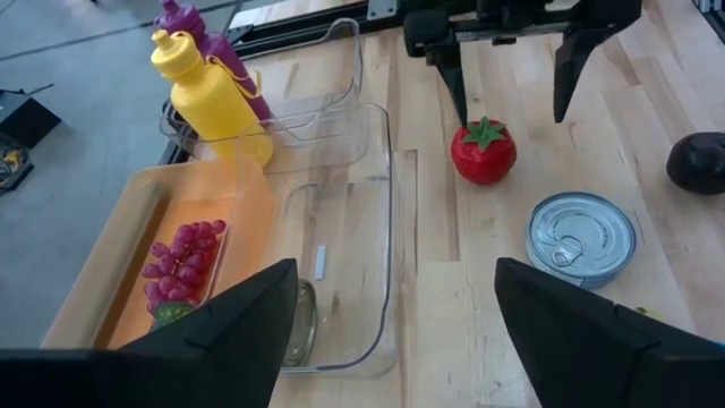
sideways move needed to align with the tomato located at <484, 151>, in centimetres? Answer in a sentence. Centering the tool tip on the tomato located at <484, 151> calls for a sideways translation of 10.6 centimetres to the right.
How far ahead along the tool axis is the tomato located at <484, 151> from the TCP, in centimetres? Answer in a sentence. The remaining forward travel before the fingers are even with the tomato located at <484, 151> is 26.4 centimetres.
